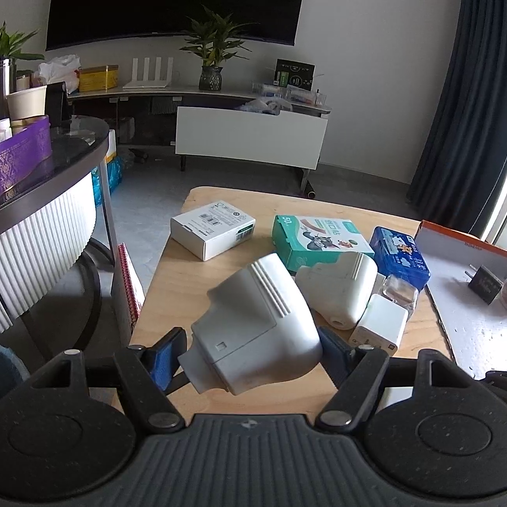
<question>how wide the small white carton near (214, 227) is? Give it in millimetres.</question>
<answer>83 millimetres</answer>
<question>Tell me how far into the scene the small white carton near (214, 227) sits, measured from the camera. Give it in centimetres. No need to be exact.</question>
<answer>29 centimetres</answer>
